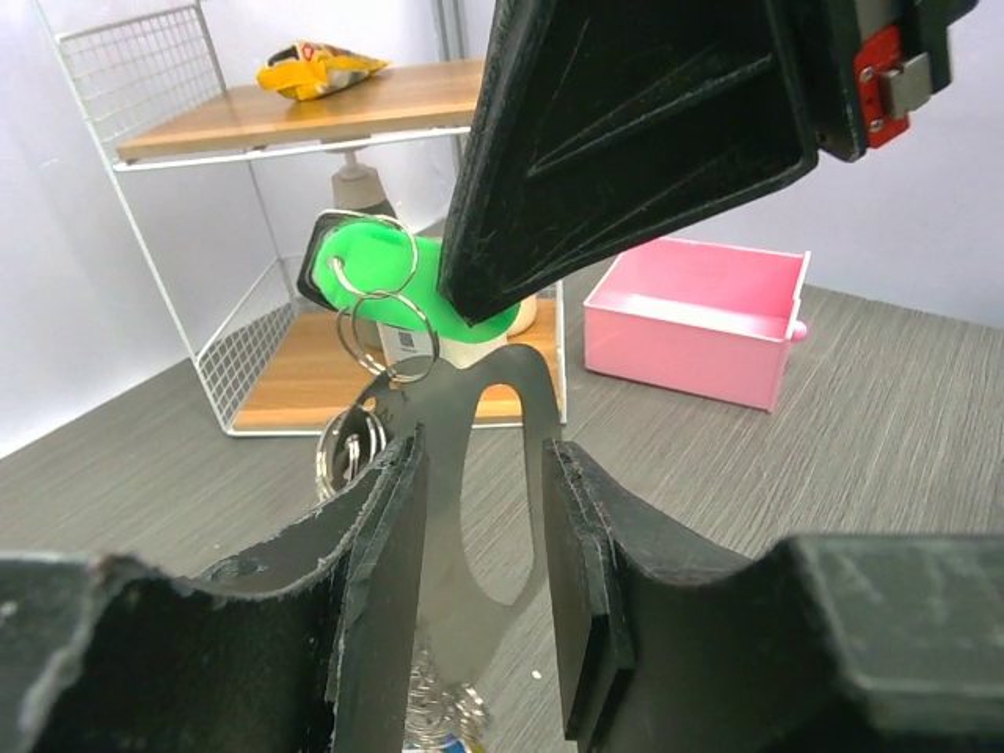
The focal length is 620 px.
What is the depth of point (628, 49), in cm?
11.0
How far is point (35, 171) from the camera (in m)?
0.534
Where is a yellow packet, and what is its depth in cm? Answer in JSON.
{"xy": [322, 66], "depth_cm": 43.7}
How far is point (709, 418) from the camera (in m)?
0.506
